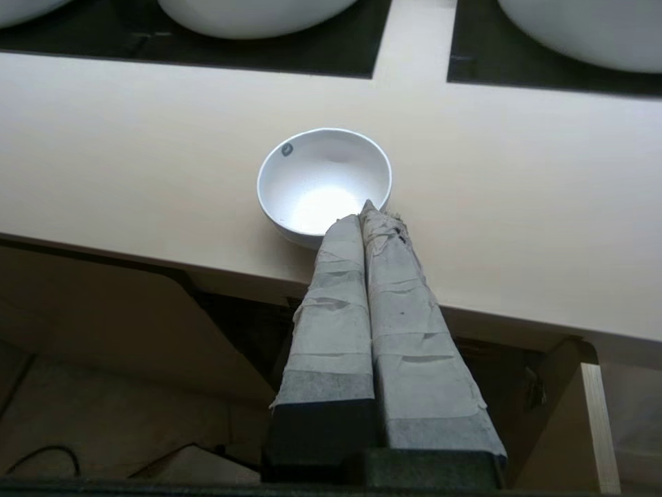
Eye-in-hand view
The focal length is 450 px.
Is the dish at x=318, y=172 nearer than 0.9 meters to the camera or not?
Yes
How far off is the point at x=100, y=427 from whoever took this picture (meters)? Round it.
1.20
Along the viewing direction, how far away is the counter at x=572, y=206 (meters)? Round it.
0.38
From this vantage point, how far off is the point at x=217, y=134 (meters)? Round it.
0.45
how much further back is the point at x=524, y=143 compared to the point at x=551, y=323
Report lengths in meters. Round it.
0.08
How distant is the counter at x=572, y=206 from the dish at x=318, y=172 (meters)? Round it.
0.22
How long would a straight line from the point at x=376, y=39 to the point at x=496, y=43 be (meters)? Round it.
0.13
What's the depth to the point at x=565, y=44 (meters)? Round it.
0.43
